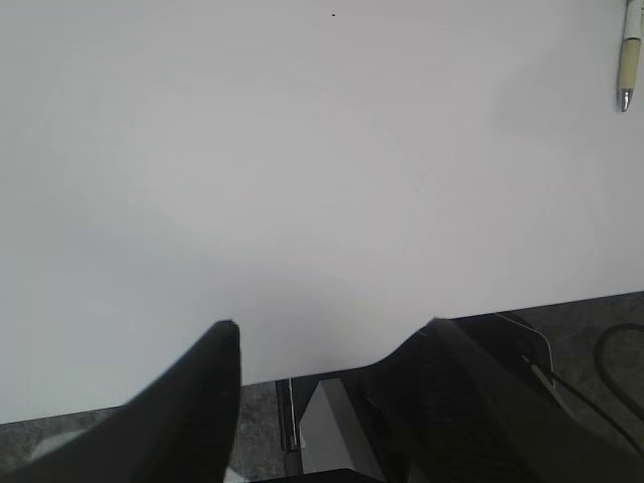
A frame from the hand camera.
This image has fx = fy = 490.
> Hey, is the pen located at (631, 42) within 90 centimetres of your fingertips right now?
Yes.
